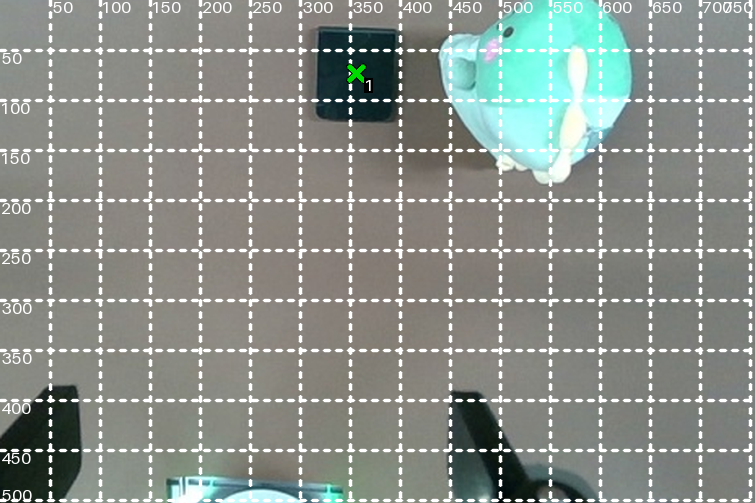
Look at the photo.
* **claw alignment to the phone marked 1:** Right: 5.7 centimeters and up: 10.5 centimeters.
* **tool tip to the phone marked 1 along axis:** 43.2 centimeters.
